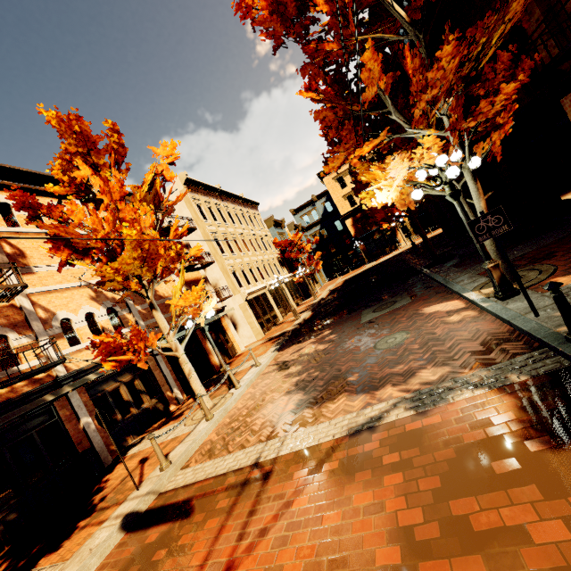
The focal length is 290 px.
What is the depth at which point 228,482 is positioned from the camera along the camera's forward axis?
16.9 feet

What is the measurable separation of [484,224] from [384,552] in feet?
16.1

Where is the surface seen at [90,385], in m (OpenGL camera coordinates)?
(-7.28, -3.75, -10.66)

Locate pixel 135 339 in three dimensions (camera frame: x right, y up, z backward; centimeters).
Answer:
(-419, -151, -796)

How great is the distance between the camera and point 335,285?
112ft

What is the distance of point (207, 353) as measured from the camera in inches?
666

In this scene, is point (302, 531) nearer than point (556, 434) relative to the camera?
No

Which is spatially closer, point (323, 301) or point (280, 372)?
point (280, 372)

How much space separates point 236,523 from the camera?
13.2ft

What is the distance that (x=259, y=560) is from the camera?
10.7 feet

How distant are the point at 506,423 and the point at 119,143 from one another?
1185 centimetres

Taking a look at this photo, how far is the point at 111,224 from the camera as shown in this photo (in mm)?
8328

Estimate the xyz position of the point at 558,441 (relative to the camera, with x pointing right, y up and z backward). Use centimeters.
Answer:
(272, -155, -284)

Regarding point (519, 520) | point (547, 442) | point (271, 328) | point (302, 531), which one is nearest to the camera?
point (519, 520)

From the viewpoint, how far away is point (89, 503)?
7.27m

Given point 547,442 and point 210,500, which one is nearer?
point 547,442

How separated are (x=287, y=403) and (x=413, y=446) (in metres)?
3.98

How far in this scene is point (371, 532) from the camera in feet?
9.58

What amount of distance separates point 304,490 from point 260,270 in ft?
78.9

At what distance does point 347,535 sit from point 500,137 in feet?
23.4

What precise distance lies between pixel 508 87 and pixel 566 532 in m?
5.53

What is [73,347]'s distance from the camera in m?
10.6

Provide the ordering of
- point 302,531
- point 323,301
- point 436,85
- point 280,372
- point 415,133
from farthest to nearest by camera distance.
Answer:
point 323,301, point 280,372, point 415,133, point 436,85, point 302,531
